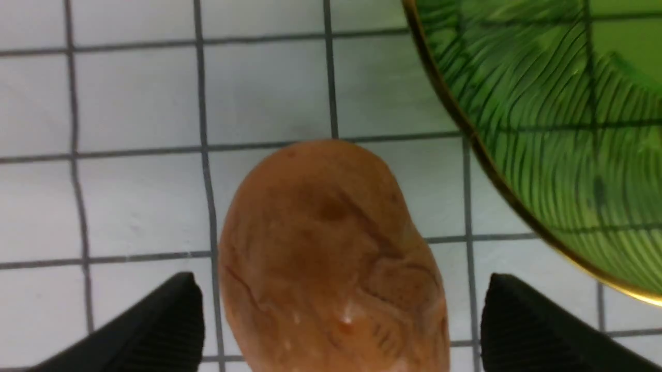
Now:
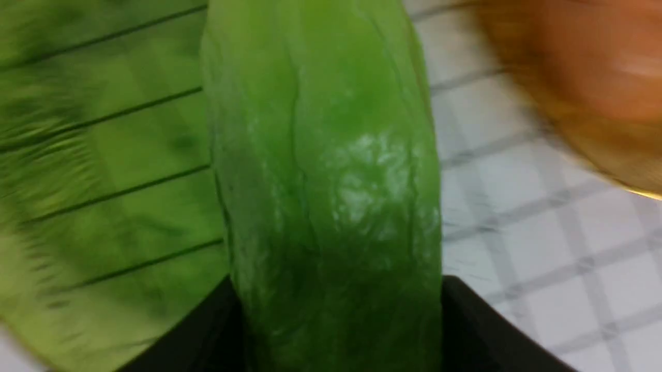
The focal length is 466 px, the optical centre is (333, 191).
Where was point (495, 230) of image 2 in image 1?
out of view
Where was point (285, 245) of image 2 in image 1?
moved
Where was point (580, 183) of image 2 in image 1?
out of view
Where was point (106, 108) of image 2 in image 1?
out of view
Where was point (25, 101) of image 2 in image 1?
out of view
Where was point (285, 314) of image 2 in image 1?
moved
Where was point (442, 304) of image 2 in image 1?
on the gripper
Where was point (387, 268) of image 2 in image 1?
moved
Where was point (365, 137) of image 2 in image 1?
moved
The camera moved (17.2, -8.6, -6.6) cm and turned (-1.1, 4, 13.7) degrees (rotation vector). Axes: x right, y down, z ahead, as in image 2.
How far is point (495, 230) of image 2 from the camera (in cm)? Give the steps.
Same point in image 1: out of view, so can't triangulate
Estimated depth ≈ 26.3 cm
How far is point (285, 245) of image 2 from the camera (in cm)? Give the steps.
Same point in image 1: it moved, so can't triangulate
Estimated depth ≈ 8.9 cm
